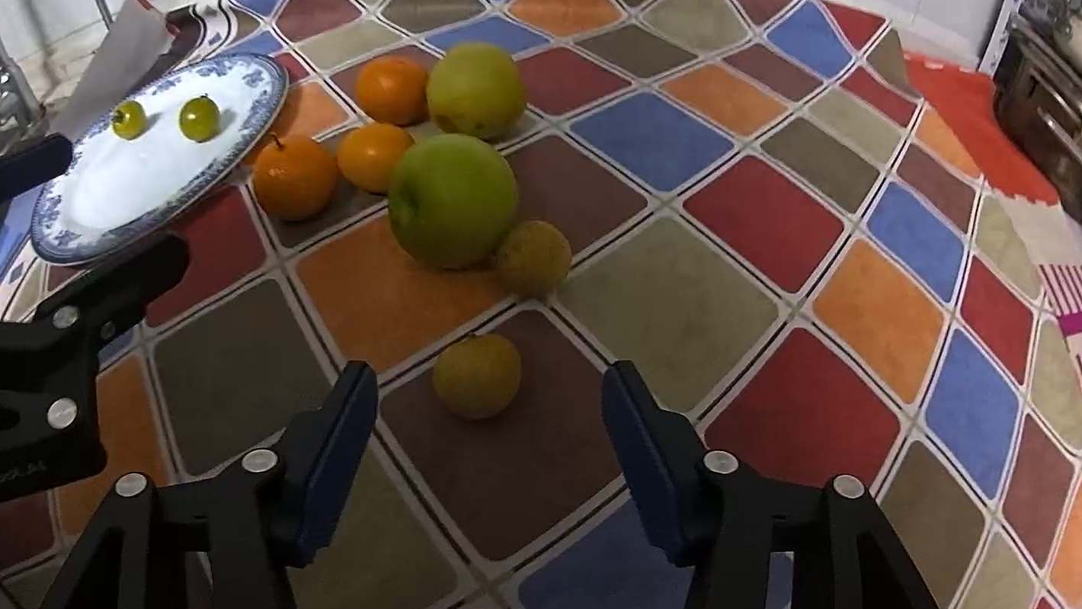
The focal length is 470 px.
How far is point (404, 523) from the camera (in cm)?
12.3
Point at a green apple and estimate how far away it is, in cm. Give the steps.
Location: (454, 197)
Opposite edges: (453, 134), (453, 268)
Size in the image = 268 - 134 = 134 px
True size ~ 4.8 cm
Distance from the camera = focal length * true size / size in the image = 470 * 4.8 / 134 = 16.8 cm
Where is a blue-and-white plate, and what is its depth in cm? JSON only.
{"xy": [120, 190], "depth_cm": 23.5}
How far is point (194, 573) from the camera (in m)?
0.105
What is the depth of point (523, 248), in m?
0.161
